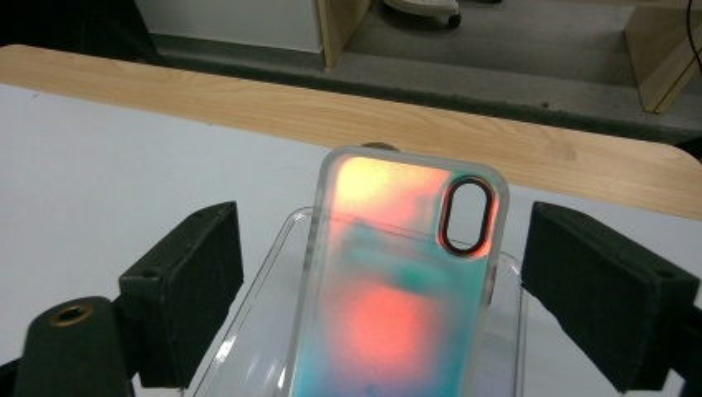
what is distance of the point at (394, 71) to the camera
(Unit: cm)
141.9 cm
Find an iridescent phone case. Give the pixel, then the depth in cm.
(398, 290), 14.2 cm
